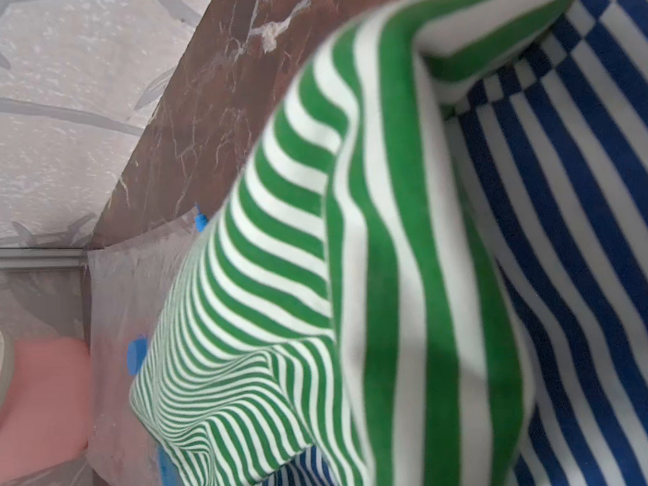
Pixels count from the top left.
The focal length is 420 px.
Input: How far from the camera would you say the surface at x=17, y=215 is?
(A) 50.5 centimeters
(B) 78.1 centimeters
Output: B
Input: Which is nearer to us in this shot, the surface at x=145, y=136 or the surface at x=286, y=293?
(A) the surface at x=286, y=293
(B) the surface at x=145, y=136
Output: A
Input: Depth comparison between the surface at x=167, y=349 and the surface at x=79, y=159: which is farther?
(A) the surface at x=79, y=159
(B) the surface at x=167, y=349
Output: A
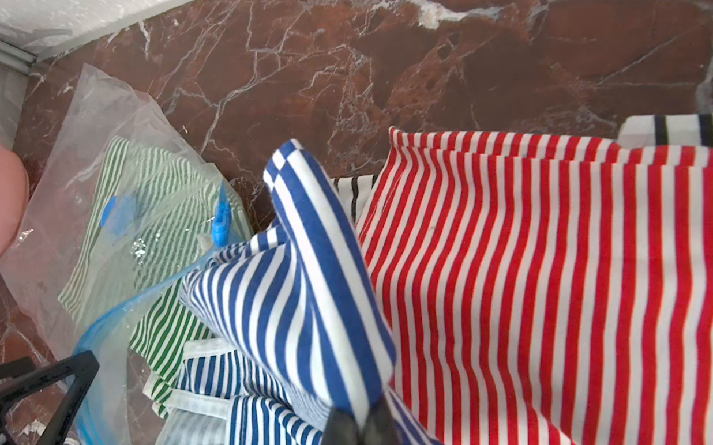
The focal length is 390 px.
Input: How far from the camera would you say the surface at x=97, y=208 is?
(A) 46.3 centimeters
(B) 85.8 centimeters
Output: A
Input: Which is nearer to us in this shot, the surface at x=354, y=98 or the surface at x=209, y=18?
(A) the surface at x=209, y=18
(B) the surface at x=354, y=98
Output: B
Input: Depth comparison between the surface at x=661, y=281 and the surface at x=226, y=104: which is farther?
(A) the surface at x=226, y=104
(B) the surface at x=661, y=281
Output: A
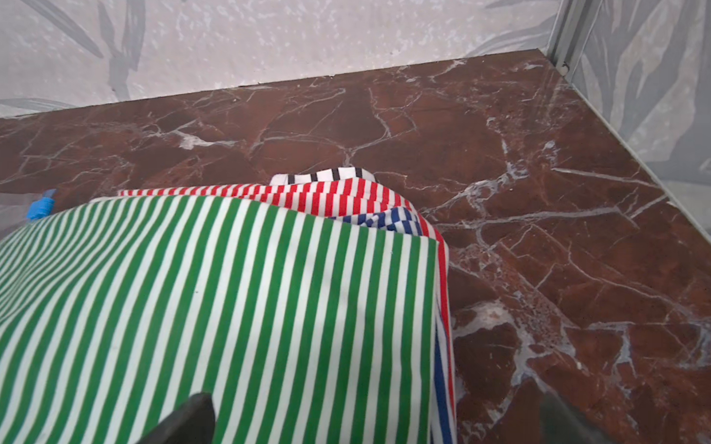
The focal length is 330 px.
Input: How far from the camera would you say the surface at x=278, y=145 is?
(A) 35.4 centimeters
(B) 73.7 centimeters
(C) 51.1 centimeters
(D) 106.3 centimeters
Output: A
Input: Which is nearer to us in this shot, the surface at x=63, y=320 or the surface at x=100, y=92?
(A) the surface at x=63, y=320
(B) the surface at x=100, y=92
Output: A
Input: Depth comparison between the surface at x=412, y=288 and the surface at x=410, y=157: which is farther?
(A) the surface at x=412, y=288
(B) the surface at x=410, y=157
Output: B
